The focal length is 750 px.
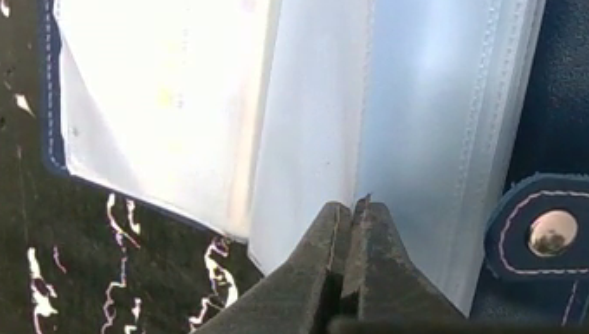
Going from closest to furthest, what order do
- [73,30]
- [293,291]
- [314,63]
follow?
[293,291] → [314,63] → [73,30]

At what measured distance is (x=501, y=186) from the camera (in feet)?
0.424

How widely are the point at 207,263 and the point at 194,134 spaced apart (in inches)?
1.95

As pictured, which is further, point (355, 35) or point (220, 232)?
point (220, 232)

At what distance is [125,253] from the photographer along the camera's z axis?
0.242 m

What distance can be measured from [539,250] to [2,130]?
18.7 centimetres

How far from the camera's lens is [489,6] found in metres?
0.119

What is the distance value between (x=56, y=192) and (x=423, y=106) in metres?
0.153

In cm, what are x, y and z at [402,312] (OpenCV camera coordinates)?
(1.3, 1.7, 8.8)

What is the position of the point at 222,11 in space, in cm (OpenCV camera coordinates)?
(-1.6, -3.6, 17.6)

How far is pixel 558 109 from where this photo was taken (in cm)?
13.2

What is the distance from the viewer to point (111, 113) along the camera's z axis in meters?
0.205

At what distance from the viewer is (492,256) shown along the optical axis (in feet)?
0.387

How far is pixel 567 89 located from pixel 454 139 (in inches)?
0.92

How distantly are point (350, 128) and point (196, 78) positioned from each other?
5.6 centimetres

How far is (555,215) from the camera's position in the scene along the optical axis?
11.7cm

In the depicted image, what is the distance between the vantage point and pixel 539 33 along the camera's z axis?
0.129 m

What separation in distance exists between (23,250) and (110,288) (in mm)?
37

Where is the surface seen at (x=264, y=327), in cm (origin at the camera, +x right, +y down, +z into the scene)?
(-0.3, 1.8, 8.5)

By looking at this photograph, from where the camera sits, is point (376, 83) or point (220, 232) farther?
point (220, 232)

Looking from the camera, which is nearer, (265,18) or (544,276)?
(544,276)

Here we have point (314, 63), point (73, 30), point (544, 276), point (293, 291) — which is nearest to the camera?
point (293, 291)

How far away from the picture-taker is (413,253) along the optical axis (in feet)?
0.458
